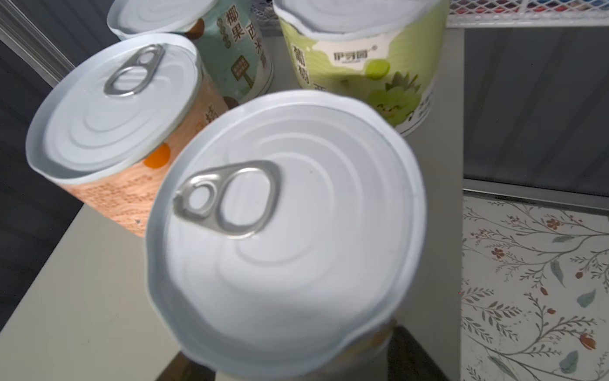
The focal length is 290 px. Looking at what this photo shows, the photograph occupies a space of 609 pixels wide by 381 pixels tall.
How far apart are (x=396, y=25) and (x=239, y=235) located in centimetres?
8.6

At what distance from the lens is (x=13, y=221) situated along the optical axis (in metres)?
0.58

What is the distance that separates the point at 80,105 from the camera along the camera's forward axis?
123 millimetres

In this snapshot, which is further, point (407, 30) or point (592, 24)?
point (592, 24)

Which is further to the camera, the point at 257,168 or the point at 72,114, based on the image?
the point at 72,114

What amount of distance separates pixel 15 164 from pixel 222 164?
0.72 metres

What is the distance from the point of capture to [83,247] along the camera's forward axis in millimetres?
166

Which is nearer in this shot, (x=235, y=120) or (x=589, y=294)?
(x=235, y=120)

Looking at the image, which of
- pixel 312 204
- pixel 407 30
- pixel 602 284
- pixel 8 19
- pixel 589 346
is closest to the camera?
pixel 312 204

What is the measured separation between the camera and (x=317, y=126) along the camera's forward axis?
91 millimetres

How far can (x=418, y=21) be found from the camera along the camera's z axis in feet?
0.34

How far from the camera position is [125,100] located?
4.64 inches

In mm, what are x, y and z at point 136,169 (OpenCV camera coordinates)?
(-60, -7, 104)

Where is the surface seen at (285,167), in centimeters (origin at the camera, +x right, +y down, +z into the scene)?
(-0.6, -0.6, 8.7)

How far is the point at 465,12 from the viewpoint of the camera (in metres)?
0.18

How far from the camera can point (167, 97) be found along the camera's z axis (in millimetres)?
111

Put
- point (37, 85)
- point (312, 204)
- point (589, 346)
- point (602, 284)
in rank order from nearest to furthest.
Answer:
point (312, 204) < point (589, 346) < point (602, 284) < point (37, 85)

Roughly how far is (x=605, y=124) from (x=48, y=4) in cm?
83.0

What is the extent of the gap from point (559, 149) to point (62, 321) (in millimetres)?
560

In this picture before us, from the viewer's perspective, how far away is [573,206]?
45.0 centimetres

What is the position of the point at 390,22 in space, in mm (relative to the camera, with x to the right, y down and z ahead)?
(31, -57, 104)

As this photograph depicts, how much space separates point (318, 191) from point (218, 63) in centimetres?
11.0
